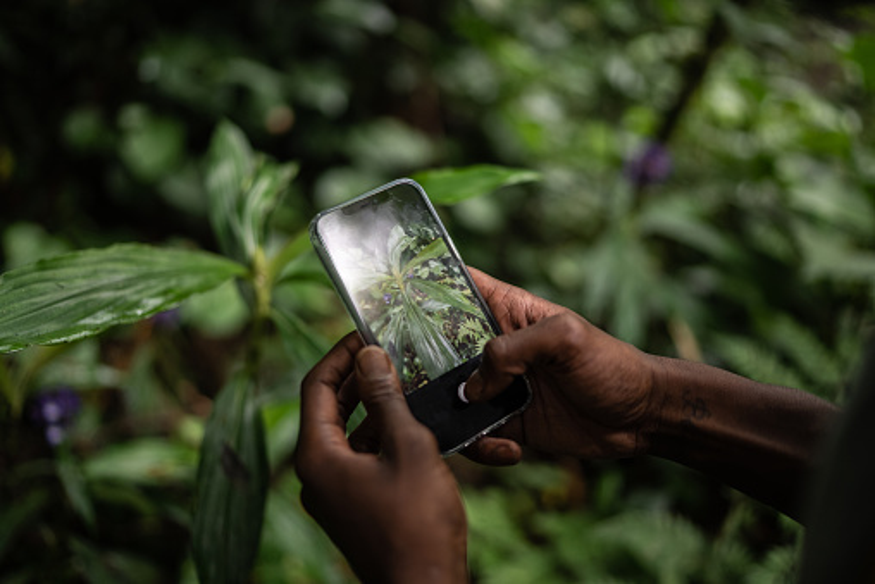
What size is the smartphone along its longest edge? Answer in a sentence.
Answer: The span of the smartphone along its longest direction is 0.14m.
How far does the smartphone lie from the point of view of this shot? Answer in a sentence.
Answer: The smartphone appears at a camera distance of 0.41m.
Not the length, the width: how wide is the smartphone? Answer in a sentence.
Answer: A gripper closing on the smartphone needs an opening of about 0.07m.
Could you tell me whether the green leaf at x=242, y=190 would fit into a gap 0.031m wide? Answer yes or no.
Answer: No
how far away is the green leaf at x=242, y=190 from the smartphone at x=414, y=307
Answer in a sentence.
Answer: The distance separating the smartphone at x=414, y=307 and the green leaf at x=242, y=190 is roughly 0.16m.
For this image, determine the depth of the green leaf at x=242, y=190. Answer in a sentence.
Answer: Relative to the camera, the green leaf at x=242, y=190 sits at a depth of 0.49m.
